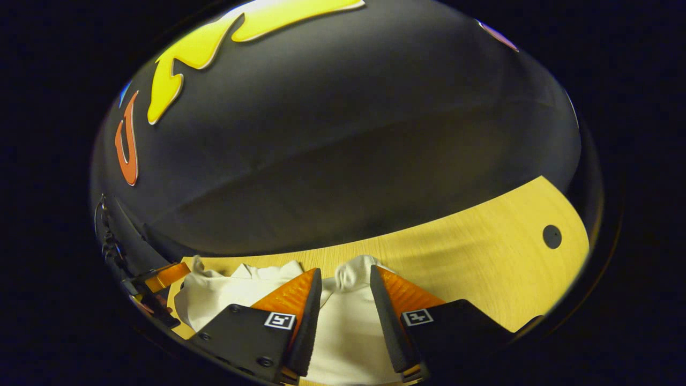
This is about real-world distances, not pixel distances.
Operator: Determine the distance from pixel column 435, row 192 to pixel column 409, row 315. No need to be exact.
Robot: 20 centimeters
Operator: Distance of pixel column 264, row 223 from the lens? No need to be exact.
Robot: 26 centimeters
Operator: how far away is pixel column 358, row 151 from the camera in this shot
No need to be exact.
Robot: 18 centimeters
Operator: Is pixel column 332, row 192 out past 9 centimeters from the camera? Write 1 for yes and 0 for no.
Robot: 1
